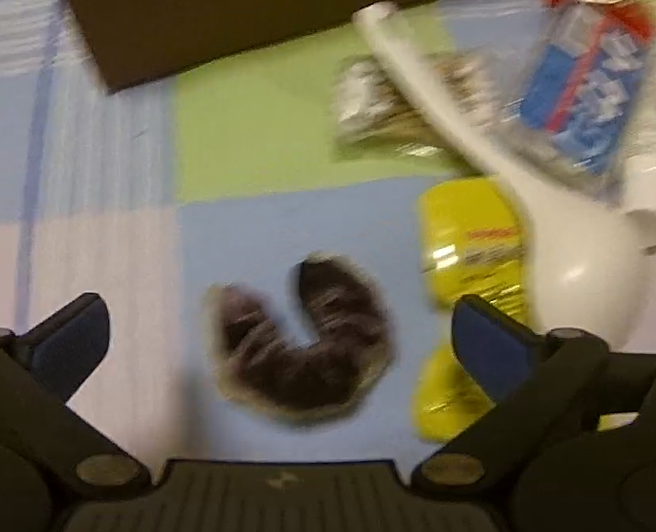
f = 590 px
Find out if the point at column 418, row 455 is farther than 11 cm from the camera yes
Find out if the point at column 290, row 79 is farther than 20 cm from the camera yes
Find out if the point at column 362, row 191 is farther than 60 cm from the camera no
